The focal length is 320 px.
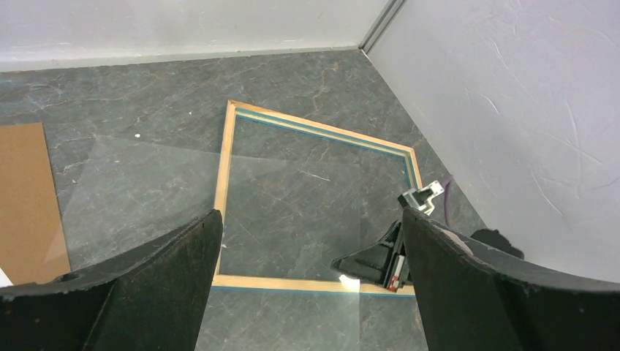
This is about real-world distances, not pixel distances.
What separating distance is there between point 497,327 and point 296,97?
66.0 centimetres

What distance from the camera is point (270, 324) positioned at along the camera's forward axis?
1.476 ft

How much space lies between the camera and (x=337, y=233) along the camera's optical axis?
0.570m

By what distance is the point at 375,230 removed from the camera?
2.002 ft

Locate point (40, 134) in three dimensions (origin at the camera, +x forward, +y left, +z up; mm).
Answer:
(438, 385, 59)

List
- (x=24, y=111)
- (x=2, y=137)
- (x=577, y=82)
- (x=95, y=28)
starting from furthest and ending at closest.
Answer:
(x=577, y=82) > (x=95, y=28) > (x=24, y=111) > (x=2, y=137)

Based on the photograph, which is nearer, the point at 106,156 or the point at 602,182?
the point at 106,156

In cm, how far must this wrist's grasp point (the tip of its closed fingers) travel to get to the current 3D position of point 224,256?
36.0

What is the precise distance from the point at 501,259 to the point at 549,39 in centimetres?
71.3

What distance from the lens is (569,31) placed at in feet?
1.893

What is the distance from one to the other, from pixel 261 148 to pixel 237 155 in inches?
1.97

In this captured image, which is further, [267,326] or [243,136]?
[243,136]

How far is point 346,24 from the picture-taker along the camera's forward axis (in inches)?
32.10

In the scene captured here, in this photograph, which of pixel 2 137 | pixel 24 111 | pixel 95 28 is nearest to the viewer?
pixel 2 137

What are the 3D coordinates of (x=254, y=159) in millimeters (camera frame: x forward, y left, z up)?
(571, 109, 31)

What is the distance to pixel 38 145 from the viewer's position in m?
0.430

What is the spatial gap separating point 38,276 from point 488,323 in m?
0.472

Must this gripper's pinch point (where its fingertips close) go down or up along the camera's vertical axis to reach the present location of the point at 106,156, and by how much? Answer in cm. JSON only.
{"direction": "up", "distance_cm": 4.9}

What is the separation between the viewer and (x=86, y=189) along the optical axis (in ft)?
1.420

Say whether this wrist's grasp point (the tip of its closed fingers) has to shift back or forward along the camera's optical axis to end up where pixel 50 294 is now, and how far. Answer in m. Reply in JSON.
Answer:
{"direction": "back", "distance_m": 0.096}

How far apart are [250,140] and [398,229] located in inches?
12.18

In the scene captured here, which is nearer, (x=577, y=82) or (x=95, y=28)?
(x=95, y=28)

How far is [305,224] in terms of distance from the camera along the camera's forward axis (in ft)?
1.811

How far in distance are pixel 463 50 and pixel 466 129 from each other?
0.186 m

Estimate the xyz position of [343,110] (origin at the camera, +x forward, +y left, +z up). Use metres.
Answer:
(0.739, -0.068, 0.155)

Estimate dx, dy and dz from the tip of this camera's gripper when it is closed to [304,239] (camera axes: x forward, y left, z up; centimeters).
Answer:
(38.7, 1.6, -8.8)

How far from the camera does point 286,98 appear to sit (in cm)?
67.7
